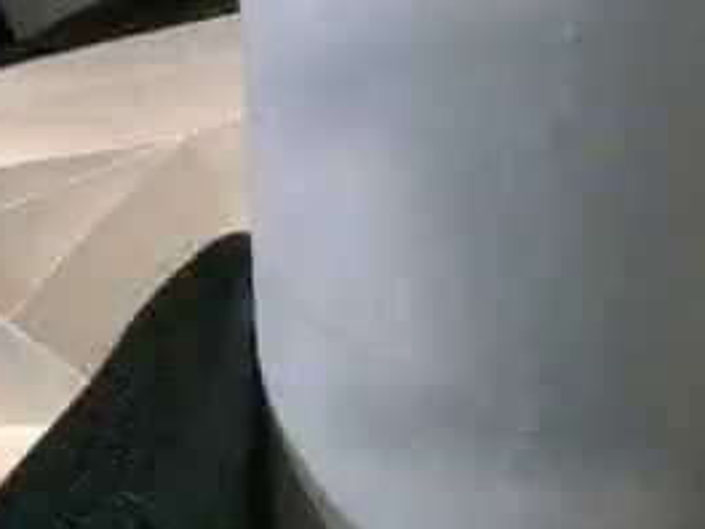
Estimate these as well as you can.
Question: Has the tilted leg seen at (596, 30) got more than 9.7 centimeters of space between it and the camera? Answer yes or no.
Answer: No

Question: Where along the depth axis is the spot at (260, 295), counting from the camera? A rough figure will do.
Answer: That's 7 centimeters.

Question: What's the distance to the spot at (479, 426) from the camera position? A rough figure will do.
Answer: 6 centimeters from the camera.

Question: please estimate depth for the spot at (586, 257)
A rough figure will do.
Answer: It's 5 centimeters away.

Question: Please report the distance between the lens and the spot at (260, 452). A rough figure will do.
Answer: About 7 centimeters from the camera.

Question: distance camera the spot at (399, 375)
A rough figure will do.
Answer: Approximately 6 centimeters.

